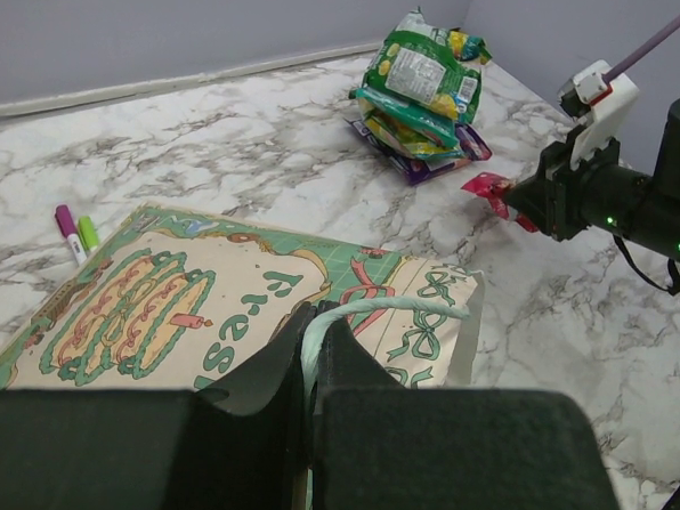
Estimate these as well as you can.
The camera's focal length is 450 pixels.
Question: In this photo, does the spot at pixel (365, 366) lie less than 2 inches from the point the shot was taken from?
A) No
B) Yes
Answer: A

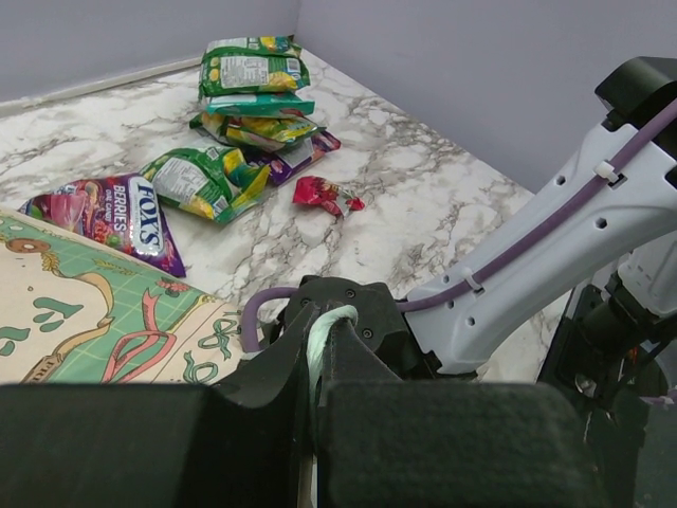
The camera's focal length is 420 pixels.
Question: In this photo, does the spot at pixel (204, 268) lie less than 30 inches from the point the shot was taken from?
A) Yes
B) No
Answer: A

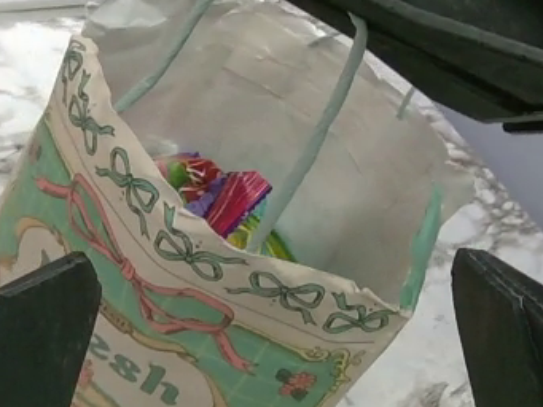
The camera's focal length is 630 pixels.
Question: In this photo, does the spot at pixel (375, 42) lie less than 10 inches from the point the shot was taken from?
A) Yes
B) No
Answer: A

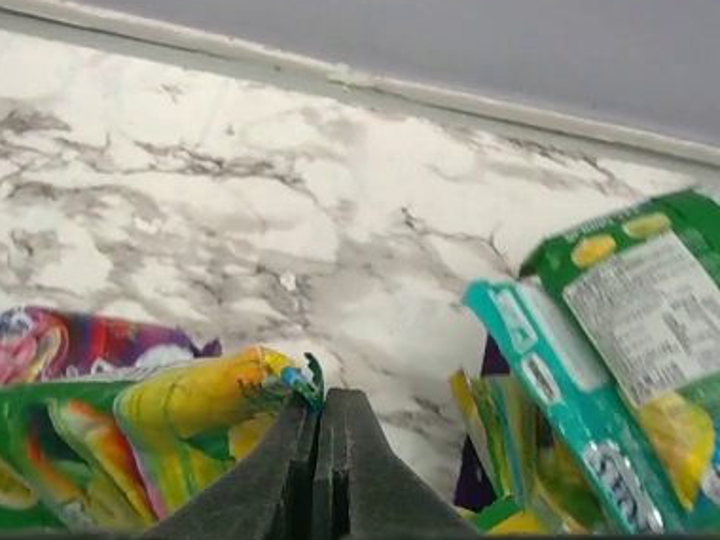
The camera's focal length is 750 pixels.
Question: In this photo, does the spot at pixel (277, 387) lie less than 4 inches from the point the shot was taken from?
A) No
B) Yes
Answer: A

